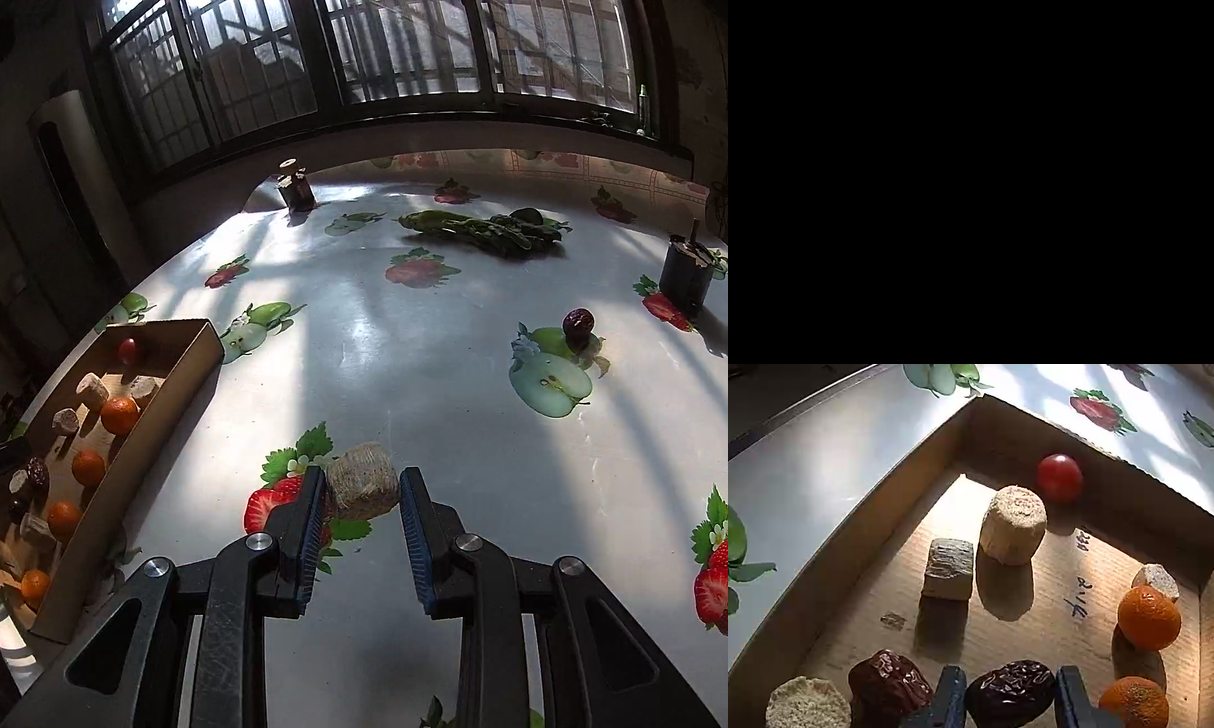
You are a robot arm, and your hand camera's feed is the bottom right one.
1. Need the closer of the red tomato at pixel (1060, 478) and the dark red date at pixel (1011, 696) to the camera.
dark red date
2. In the real world, how long is the dark red date at pixel (1011, 696), in millimetres? Leave out the unit.
27
3. How much jaw opening does the dark red date at pixel (1011, 696) require, in millimetres? Leave out the unit.
18
